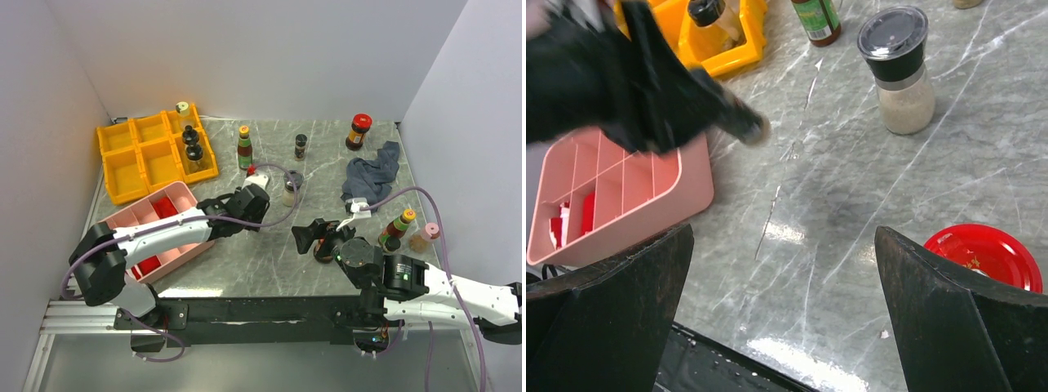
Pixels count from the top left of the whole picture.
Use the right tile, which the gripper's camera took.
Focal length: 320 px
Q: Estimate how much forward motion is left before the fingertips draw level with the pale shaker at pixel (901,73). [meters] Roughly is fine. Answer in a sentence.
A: That'd be 0.20 m.
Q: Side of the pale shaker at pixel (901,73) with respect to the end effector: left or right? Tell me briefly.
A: My answer: right.
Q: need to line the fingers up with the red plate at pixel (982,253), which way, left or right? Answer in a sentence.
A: It's right for the red plate at pixel (982,253).
